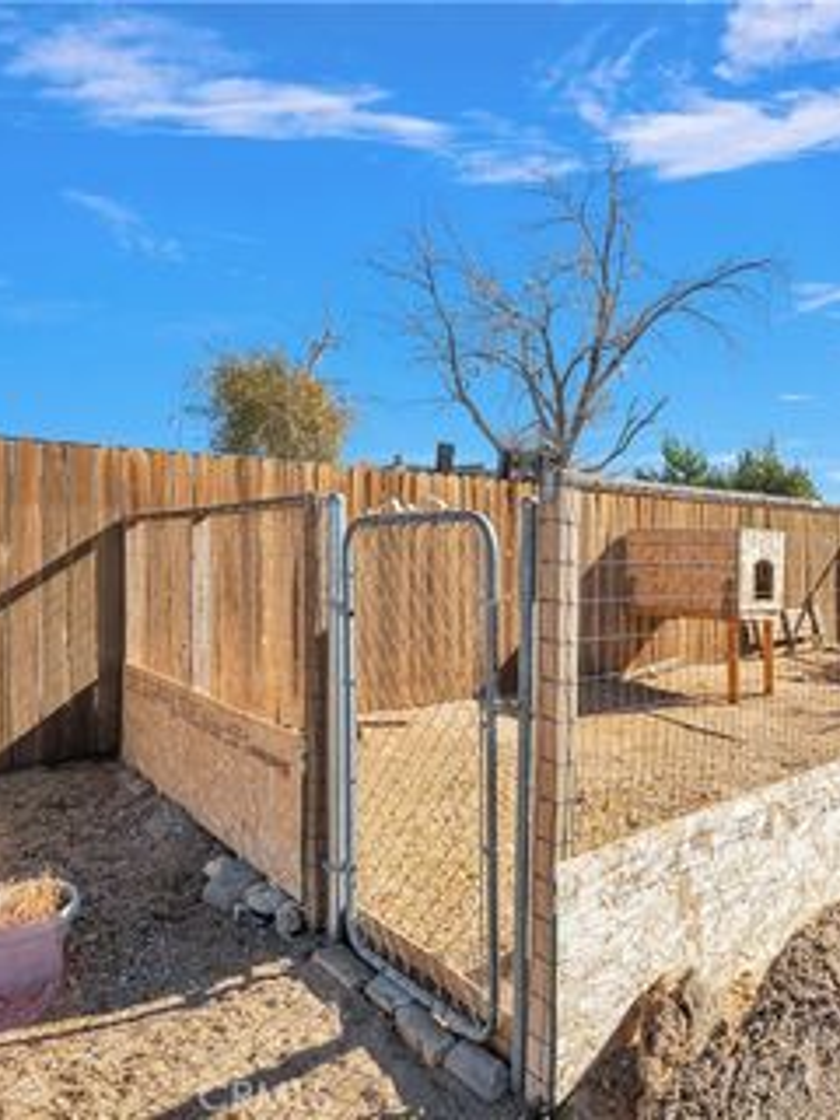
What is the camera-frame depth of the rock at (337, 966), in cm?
305.1
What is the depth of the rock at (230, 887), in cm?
366.4
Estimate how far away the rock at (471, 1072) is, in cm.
245.1
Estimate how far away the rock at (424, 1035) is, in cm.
261.1
